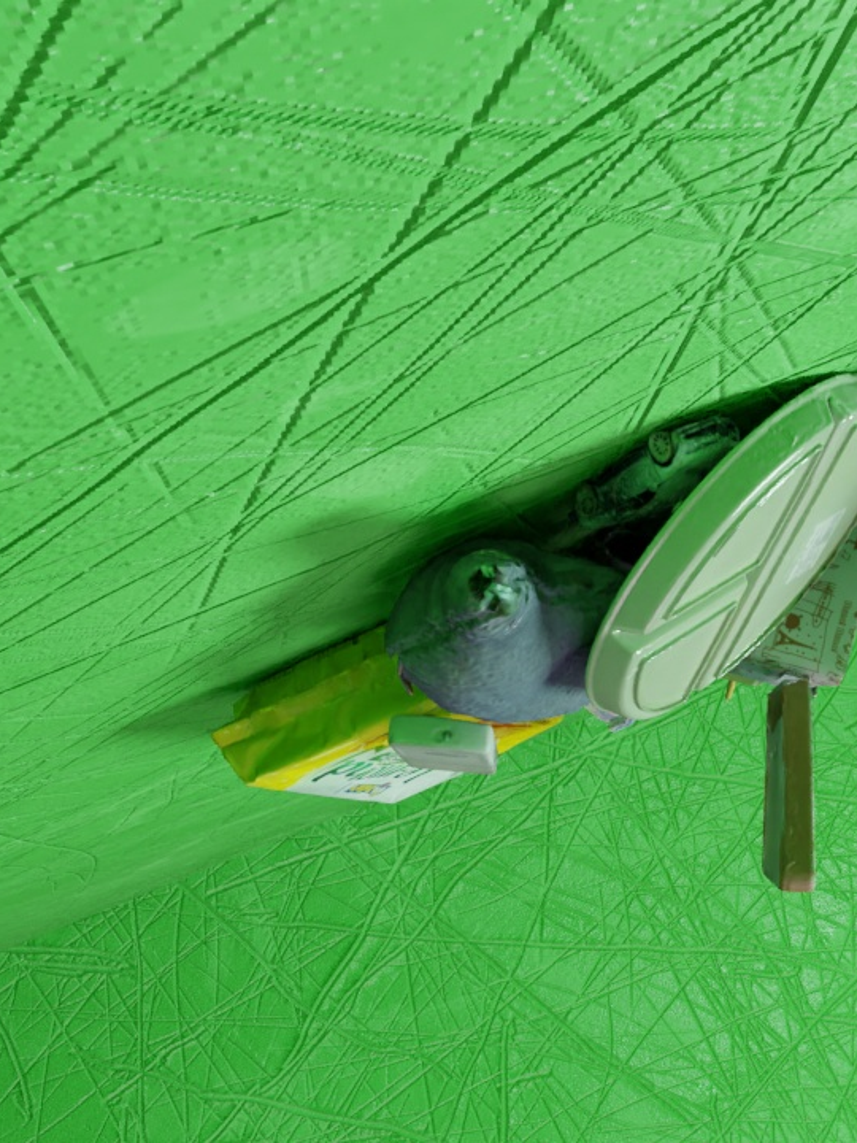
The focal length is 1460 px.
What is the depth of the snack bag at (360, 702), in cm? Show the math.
Edge pixels: (212, 738), (557, 720)
Physical span across the line of sight: about 23.6 cm
Apparent span = sqrt((557 - 212)^2 + (738 - 720)^2) = 345 px
Distance = focal length * physical span / apparent span = 1460 * 23.6 / 345 = 99.9 cm
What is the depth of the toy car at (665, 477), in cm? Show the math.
Edge pixels: (583, 525), (727, 415)
Physical span across the line of sight: about 9.1 cm
Apparent span = sqrt((727 - 583)^2 + (525 - 415)^2) = 181 px
Distance = focal length * physical span / apparent span = 1460 * 9.1 / 181 = 73.4 cm
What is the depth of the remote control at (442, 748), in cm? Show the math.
Edge pixels: (388, 737), (498, 750)
Physical span across the line of sight: about 6.6 cm
Apparent span = sqrt((498 - 388)^2 + (750 - 737)^2) = 111 px
Distance = focal length * physical span / apparent span = 1460 * 6.6 / 111 = 86.8 cm
